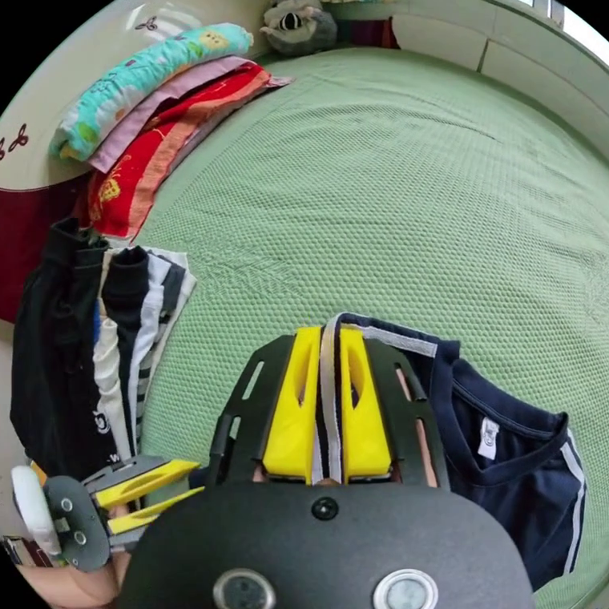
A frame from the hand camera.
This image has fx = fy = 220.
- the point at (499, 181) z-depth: 26 centimetres
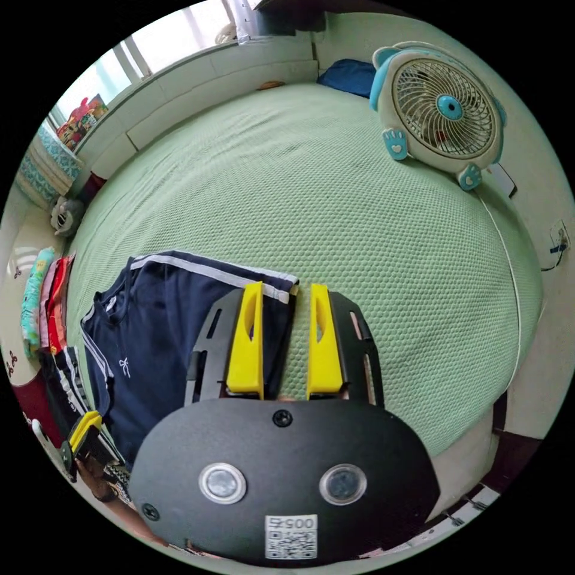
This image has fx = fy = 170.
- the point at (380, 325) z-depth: 19 centimetres
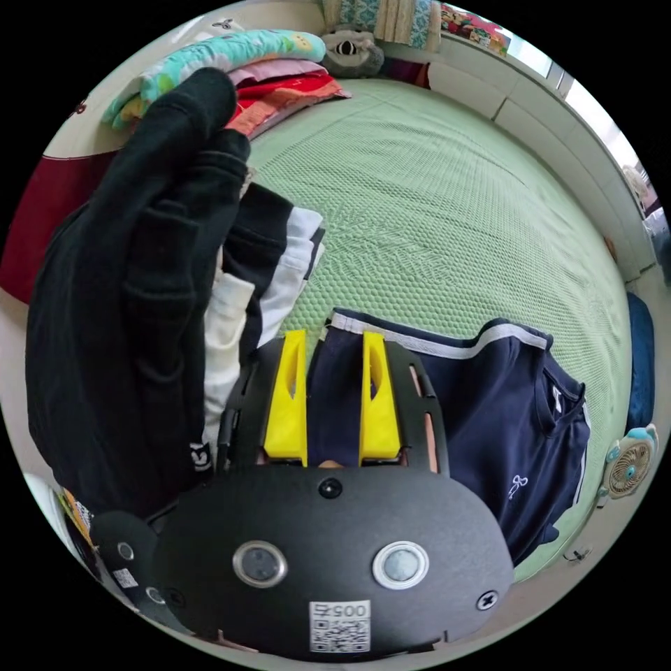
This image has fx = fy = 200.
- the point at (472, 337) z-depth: 15 centimetres
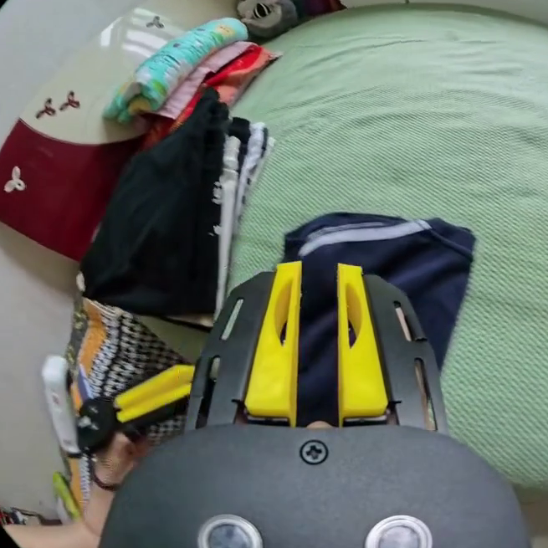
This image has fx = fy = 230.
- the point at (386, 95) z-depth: 38 centimetres
